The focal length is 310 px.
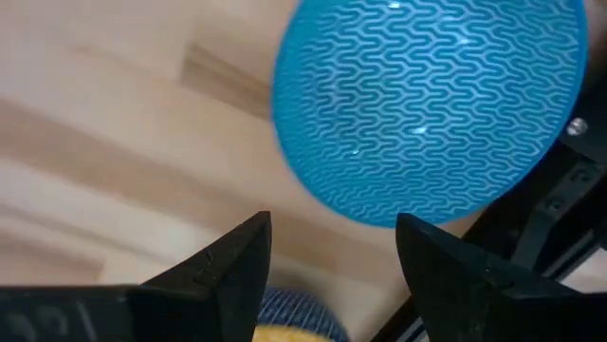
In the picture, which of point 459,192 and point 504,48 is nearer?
point 504,48

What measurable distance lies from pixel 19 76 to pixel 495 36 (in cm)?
24.5

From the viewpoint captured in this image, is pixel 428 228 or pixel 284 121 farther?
pixel 284 121

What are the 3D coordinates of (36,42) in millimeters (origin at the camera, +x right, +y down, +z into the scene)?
(-136, -65, 152)

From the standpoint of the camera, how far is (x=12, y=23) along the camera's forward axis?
148 millimetres

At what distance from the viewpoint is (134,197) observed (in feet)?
0.634

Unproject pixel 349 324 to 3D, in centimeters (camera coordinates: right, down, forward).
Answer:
(3.3, 12.0, 24.4)

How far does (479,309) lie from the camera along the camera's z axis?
62 millimetres

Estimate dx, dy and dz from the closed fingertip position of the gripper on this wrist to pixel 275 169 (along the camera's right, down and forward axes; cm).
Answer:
(-3.0, -2.1, 7.7)

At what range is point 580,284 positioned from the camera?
0.681 feet

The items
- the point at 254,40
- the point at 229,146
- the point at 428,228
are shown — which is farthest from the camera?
the point at 229,146

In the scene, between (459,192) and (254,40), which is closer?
(254,40)

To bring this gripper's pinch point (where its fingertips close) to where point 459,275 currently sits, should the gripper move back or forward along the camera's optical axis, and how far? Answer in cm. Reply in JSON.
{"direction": "back", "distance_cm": 4.0}

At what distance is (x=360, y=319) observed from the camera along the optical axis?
247 millimetres

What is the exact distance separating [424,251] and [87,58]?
0.180 meters

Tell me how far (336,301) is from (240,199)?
11.2cm

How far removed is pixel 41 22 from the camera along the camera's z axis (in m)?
0.147

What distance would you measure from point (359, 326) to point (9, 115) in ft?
0.895

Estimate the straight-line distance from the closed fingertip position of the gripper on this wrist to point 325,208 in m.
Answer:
0.088

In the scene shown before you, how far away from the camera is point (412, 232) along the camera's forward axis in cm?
9.1

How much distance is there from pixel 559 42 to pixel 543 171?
0.069m

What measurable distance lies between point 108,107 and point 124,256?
108 millimetres

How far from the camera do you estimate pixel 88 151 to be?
17.8 cm

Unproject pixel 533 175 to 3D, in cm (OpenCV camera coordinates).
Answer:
(13.3, 0.1, 18.0)

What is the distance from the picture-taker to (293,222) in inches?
7.90

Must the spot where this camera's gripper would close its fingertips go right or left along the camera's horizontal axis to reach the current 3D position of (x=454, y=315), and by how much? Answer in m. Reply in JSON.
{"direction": "right", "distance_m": 0.024}

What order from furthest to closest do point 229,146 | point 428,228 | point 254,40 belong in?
point 229,146, point 254,40, point 428,228
